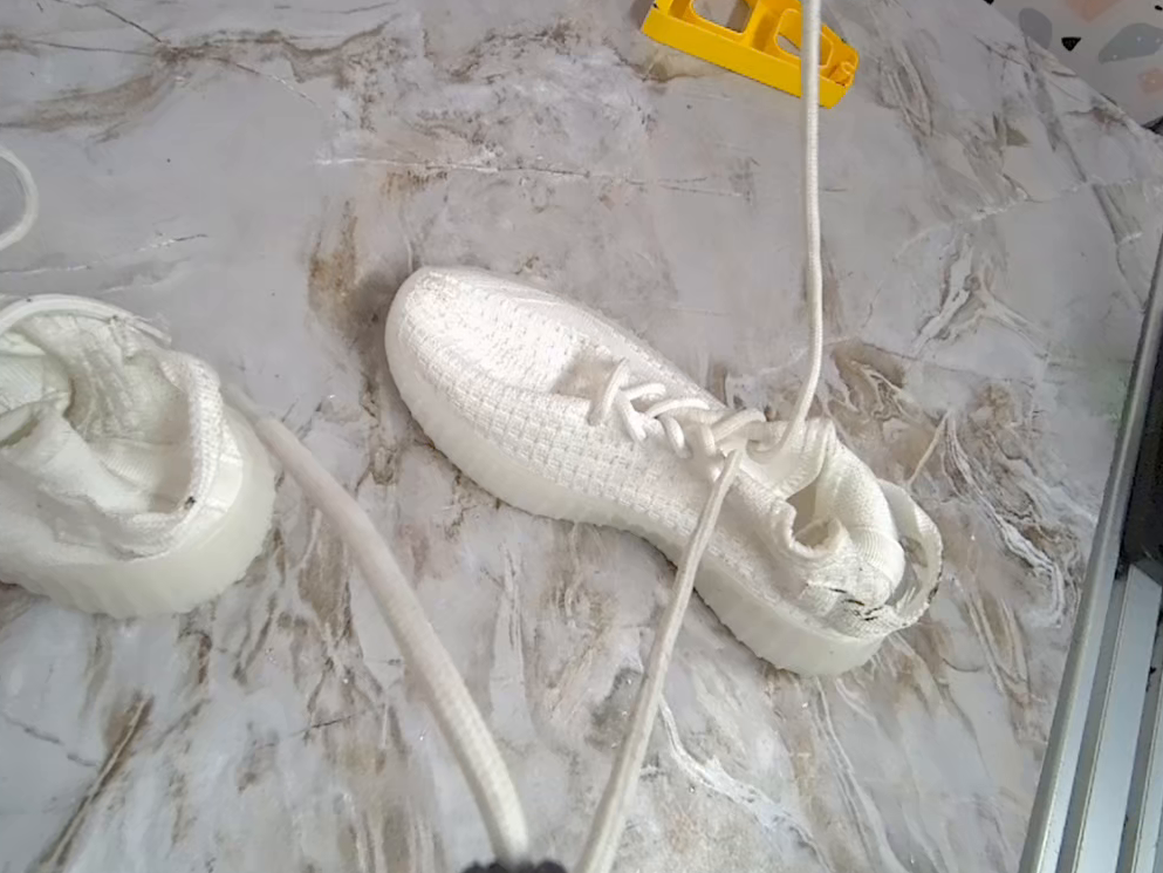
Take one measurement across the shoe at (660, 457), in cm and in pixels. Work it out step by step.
Actual size ≈ 22.7 cm
Edge pixels: (396, 296), (918, 615)
Size in pixels = sqrt((918 - 396)^2 + (615 - 296)^2) = 612 px
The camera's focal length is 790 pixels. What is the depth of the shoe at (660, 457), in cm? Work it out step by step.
Distance from the camera = focal length * actual size / size in pixels = 790 * 22.7 / 612 = 29.3 cm
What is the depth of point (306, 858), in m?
0.263
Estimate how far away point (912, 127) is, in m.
0.505
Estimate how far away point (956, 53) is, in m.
0.549
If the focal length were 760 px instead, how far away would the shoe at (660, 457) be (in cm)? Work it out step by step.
Distance from the camera = focal length * actual size / size in pixels = 760 * 22.7 / 612 = 28.2 cm
